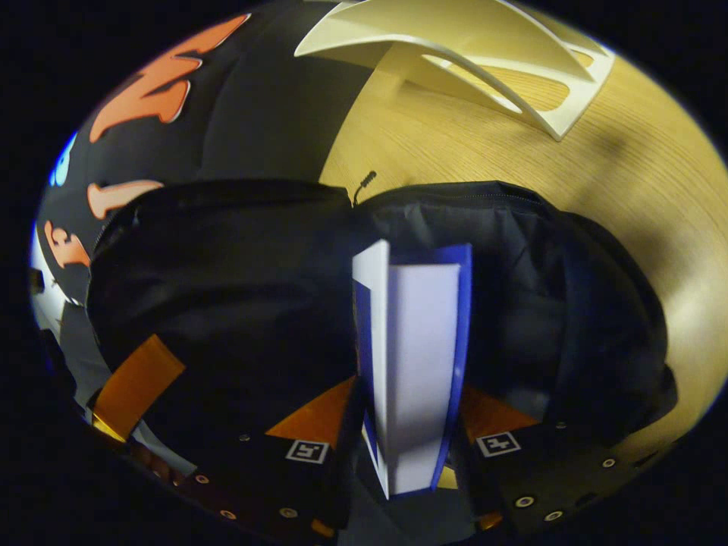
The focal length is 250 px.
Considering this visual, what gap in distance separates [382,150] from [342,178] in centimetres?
16.4

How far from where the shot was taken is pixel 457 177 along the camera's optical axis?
208mm

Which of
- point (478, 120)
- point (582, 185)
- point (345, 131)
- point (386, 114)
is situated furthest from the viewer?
point (345, 131)

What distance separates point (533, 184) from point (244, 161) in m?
0.601

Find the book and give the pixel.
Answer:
[415,356]

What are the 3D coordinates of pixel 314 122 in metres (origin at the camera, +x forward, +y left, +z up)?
(0.463, 0.127, 0.401)

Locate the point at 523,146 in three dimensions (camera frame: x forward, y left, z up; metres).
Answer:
(0.138, -0.124, 0.117)

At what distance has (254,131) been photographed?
427 millimetres

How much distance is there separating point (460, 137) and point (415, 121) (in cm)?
9.9

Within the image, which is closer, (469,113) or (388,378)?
(388,378)

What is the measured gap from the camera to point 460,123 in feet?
0.639

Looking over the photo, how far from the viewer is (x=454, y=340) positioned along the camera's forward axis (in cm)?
7.4

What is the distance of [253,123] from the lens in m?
0.407

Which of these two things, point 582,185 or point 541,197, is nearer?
point 582,185

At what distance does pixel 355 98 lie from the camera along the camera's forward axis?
16.76 inches

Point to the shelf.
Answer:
[476, 45]

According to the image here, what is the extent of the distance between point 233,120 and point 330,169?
28.8 centimetres

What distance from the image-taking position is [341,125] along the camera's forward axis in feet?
1.623

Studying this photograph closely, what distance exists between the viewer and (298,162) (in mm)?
558
